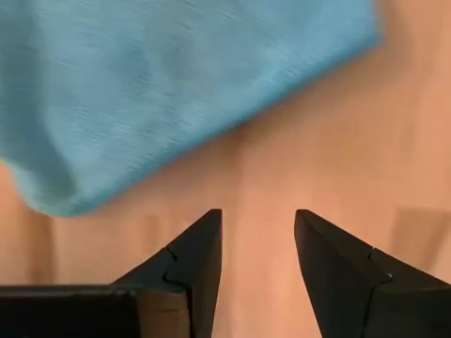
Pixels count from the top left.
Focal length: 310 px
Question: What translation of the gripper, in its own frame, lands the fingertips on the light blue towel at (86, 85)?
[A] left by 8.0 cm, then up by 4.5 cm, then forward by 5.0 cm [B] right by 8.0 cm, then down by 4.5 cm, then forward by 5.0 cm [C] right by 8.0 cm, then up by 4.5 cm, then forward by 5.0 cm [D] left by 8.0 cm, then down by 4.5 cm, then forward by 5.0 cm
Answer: A

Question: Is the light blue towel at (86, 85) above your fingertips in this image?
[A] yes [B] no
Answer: A

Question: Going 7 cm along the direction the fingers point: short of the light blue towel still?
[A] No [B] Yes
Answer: A

